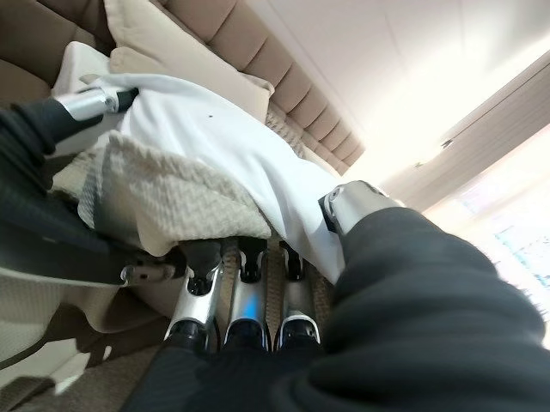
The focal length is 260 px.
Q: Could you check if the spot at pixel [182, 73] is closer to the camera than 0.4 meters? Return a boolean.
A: false
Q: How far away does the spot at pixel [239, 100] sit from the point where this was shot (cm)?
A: about 104.8 centimeters
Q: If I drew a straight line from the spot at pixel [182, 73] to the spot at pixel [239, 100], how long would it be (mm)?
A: about 261 millimeters
